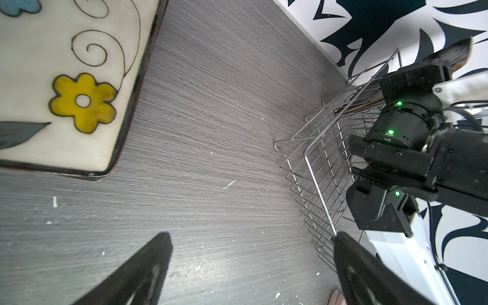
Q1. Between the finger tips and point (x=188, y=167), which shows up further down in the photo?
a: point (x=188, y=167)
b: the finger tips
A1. b

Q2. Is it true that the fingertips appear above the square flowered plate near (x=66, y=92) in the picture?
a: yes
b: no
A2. b

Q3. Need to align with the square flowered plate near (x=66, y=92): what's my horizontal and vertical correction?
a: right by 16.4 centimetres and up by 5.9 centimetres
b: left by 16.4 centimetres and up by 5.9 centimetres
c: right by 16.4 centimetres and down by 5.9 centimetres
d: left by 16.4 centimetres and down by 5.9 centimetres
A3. b

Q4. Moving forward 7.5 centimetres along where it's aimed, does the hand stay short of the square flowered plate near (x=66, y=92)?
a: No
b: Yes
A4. b

